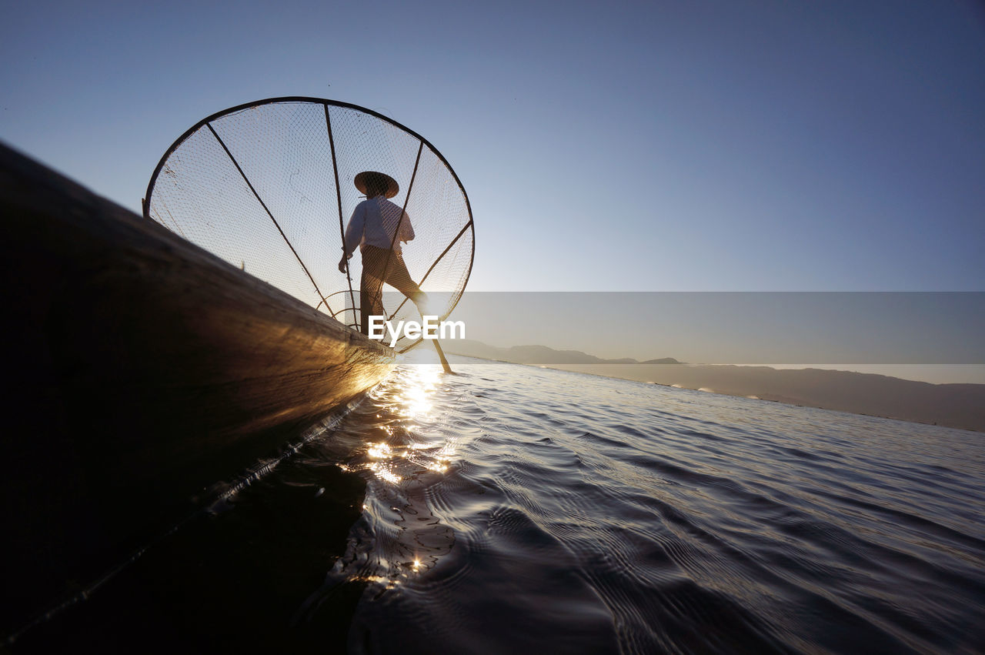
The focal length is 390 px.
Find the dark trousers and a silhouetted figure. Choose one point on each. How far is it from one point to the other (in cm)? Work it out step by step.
Dark trousers: pixel (380, 275), depth ~ 421.9 cm
Silhouetted figure: pixel (378, 245), depth ~ 401.5 cm
Difference across the image ~ 27.7 cm
Depth difference = 421.9 - 401.5 = 20.4 cm
Total distance = sqrt(difference across the image**2 + depth difference**2) = sqrt(27.7**2 + 20.4**2) = 34.4 cm
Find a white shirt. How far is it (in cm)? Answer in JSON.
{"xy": [376, 225], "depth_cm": 391.0}
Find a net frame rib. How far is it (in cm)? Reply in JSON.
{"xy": [340, 213], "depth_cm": 377.1}
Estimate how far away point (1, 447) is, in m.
1.000
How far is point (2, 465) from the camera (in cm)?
100.5
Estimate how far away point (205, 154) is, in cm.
315.8
